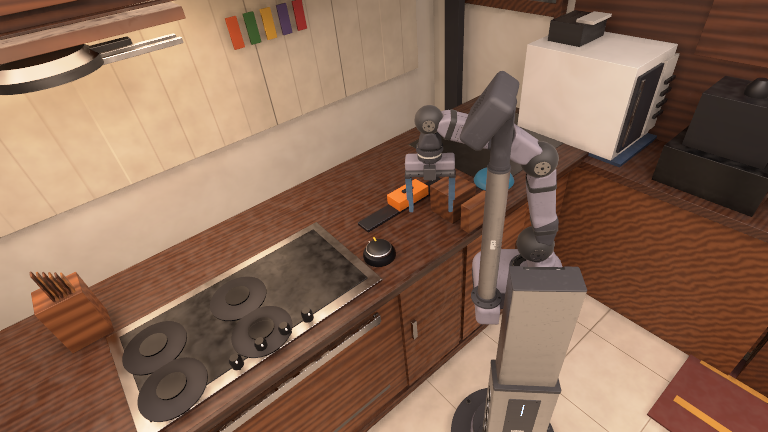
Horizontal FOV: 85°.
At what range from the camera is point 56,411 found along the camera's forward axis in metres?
1.309

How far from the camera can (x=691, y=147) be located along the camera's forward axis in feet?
5.962

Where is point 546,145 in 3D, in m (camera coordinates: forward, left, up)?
(1.036, -0.404, 0.175)

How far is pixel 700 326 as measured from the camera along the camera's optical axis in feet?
6.850

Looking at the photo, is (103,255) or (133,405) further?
(103,255)

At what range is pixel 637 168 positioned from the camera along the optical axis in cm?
204.7

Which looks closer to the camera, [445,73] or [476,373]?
[476,373]

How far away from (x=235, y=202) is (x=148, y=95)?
2.840ft

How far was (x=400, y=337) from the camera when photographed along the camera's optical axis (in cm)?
189.4

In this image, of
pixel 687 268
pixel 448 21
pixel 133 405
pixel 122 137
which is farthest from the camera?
pixel 448 21

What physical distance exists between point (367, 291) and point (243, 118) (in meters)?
1.490

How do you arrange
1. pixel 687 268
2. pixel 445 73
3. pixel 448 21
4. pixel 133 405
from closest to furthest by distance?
pixel 133 405 → pixel 687 268 → pixel 448 21 → pixel 445 73

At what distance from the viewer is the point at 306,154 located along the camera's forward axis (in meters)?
2.971

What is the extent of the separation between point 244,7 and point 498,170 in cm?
191.8

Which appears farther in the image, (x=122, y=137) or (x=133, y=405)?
(x=122, y=137)

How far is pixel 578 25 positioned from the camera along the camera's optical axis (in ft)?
6.564

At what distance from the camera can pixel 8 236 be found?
2055 millimetres

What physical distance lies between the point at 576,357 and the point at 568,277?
1414 millimetres

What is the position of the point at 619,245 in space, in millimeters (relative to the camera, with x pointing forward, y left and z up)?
(2237, -1264, -158)

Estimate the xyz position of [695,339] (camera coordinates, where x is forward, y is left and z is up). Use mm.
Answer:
(2143, -1601, -635)

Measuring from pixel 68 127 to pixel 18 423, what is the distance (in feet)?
4.294

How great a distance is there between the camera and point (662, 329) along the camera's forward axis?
2271 millimetres

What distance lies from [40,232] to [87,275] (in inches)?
14.17
